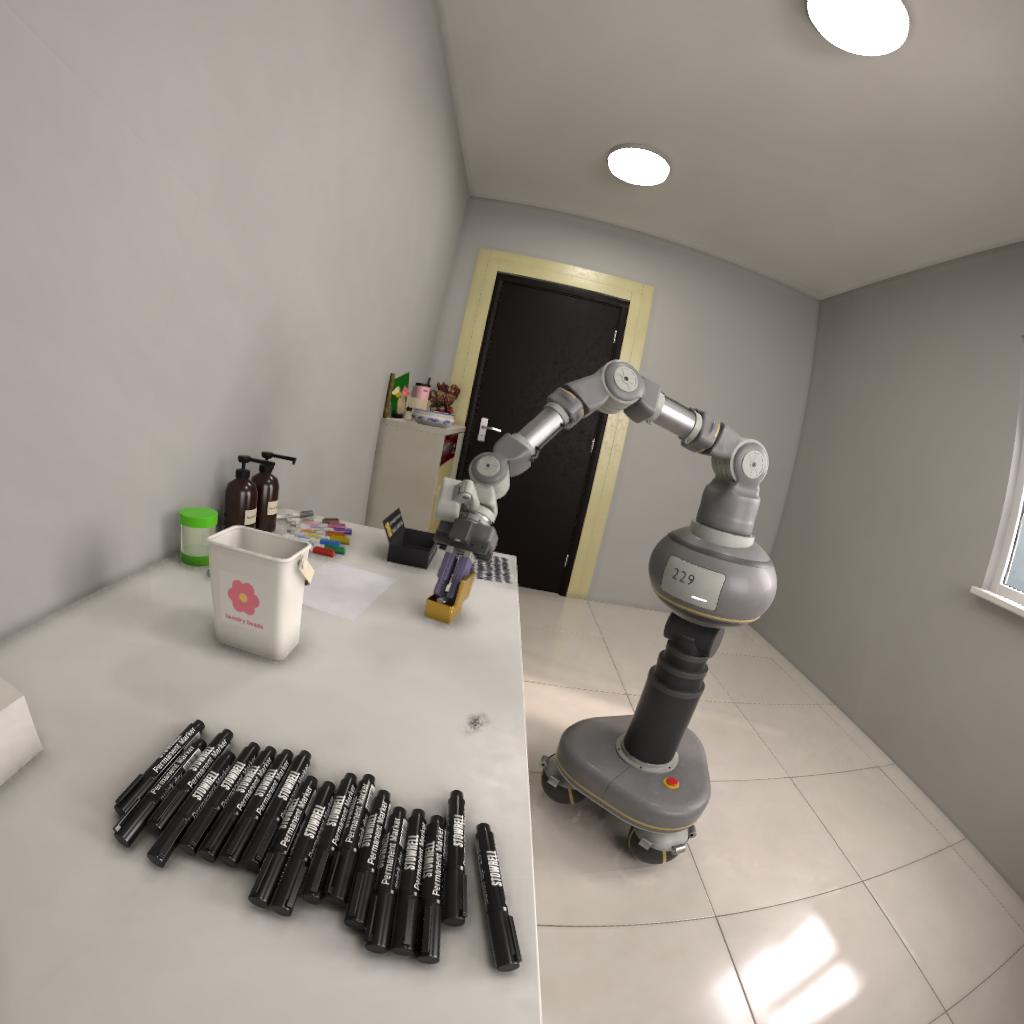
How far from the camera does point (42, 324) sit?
12.26 inches

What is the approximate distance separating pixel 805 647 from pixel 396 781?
2964 millimetres

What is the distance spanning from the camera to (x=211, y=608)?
573 millimetres

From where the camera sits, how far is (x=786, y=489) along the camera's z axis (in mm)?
3041

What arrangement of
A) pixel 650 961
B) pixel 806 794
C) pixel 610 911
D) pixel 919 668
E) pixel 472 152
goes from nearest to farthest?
pixel 650 961 → pixel 610 911 → pixel 806 794 → pixel 919 668 → pixel 472 152

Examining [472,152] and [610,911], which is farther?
[472,152]

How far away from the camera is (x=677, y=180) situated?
1.924m

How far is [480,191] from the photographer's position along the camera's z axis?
2.552 metres

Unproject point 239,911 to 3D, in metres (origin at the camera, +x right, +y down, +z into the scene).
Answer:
(-0.184, 0.269, 0.190)

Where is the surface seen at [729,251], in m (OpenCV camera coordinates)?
(1.479, -1.771, 2.568)

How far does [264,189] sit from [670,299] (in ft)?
9.018

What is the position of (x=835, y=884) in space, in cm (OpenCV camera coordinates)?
(101.3, 116.7, 85.8)

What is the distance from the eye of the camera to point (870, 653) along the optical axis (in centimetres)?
189.5

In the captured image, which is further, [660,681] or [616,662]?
[616,662]

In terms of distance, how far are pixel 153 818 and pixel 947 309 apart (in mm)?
3166

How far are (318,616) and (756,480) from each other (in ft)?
3.096

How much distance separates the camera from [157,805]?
9.27 inches

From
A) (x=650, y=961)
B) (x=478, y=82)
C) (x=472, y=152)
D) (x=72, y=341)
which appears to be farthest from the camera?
(x=472, y=152)

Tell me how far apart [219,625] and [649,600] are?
3.058m

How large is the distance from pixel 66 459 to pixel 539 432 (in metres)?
0.779

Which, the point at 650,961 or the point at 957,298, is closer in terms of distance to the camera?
the point at 650,961

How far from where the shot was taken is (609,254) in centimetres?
272.7

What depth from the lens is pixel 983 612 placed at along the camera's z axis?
1218 millimetres
